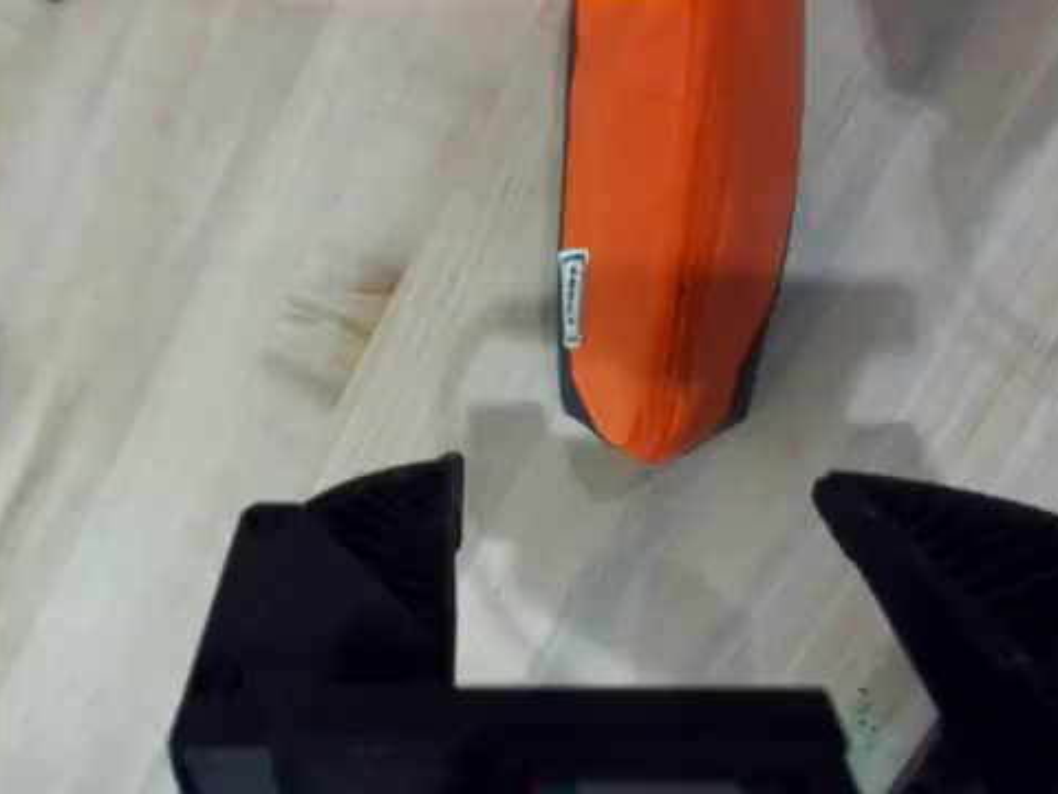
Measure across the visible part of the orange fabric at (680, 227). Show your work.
Physical size ~ 7.9 cm
Edges: (565, 222), (785, 233)
Apparent size = sqrt((785 - 565)**2 + (233 - 222)**2) = 220 px
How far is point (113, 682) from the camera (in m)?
0.419
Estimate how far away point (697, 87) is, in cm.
24.5
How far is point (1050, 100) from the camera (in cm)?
29.9
